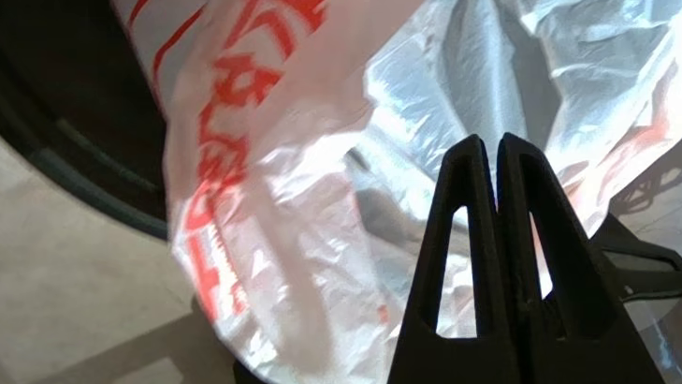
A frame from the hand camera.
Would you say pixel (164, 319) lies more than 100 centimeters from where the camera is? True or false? false
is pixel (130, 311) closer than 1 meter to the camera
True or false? true
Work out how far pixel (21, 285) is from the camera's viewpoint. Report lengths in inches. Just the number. 22.8
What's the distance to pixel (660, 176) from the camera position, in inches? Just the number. 30.9
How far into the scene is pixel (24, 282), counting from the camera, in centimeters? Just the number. 57.7
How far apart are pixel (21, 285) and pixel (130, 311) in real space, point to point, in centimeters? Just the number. 10.1
